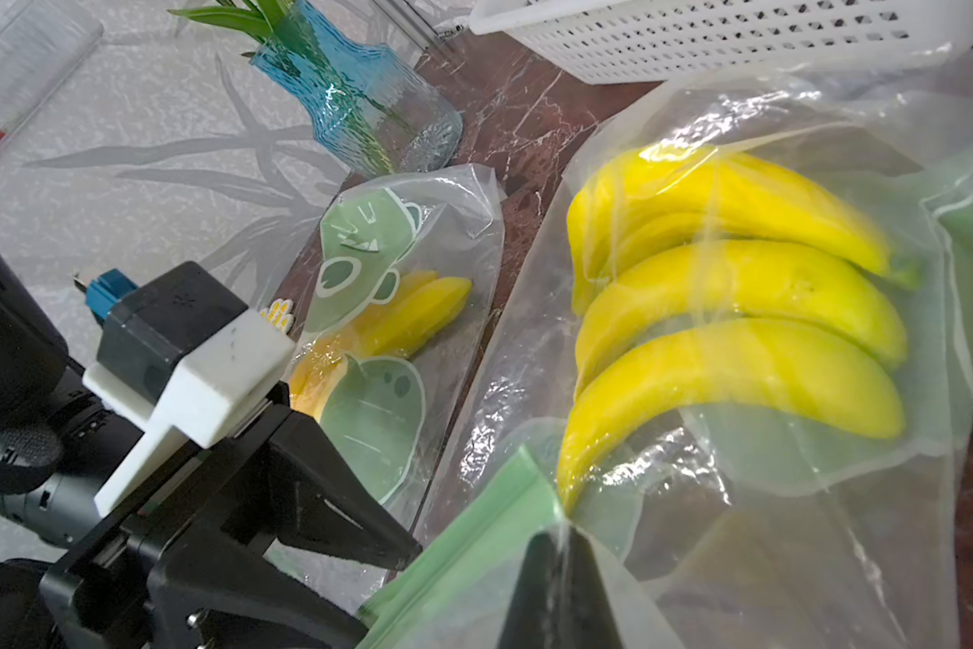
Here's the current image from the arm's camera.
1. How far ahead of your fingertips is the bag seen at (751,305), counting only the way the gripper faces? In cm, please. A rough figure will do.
11 cm
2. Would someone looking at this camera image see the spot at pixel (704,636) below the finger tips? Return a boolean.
True
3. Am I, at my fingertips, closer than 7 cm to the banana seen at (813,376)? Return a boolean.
False
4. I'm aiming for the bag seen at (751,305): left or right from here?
Right
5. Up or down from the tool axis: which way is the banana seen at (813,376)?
Down
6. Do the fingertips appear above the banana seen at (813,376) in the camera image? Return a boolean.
False
